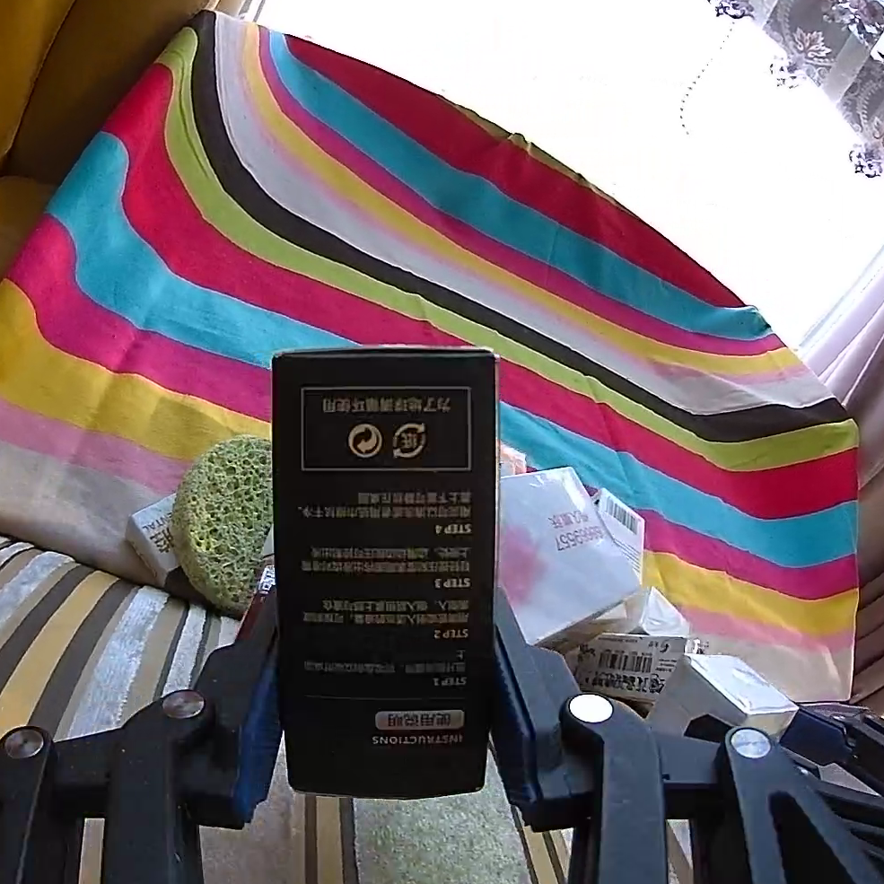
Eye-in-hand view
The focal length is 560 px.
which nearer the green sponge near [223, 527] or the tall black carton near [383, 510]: The tall black carton.
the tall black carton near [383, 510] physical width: 3.7 cm.
